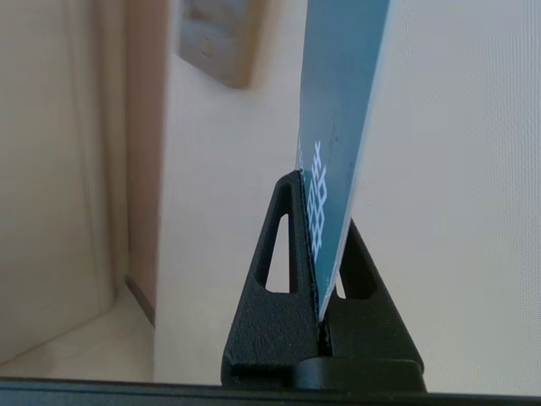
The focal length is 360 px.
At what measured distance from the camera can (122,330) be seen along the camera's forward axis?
90.8cm

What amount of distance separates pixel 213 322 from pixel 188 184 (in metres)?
0.19

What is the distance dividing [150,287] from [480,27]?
88.9cm

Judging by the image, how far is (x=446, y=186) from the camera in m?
0.19

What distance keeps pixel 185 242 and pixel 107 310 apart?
650mm

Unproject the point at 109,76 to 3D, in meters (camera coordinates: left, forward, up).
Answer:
(0.276, 0.621, 0.217)

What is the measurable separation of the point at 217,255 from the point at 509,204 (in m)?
0.28

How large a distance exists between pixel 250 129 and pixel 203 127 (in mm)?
62

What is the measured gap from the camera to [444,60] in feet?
0.55

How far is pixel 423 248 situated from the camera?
209 mm

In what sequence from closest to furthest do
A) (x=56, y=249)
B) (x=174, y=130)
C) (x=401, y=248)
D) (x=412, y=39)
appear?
(x=412, y=39), (x=401, y=248), (x=174, y=130), (x=56, y=249)

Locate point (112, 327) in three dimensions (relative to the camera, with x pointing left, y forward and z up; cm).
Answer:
(39.7, 91.1, -31.4)

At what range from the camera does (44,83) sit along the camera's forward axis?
21.94 inches

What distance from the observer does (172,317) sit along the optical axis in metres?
0.54

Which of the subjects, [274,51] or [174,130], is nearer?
[274,51]

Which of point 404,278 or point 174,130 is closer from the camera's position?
point 404,278

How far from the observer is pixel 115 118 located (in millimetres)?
673

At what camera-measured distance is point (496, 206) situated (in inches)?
6.85

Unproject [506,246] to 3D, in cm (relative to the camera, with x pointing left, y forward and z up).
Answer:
(-11.5, 17.6, -2.1)

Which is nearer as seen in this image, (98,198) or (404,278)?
(404,278)

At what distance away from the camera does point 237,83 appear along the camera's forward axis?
0.876 feet

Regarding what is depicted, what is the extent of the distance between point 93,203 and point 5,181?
16.8 centimetres

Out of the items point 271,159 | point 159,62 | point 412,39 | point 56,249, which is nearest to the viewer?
point 412,39
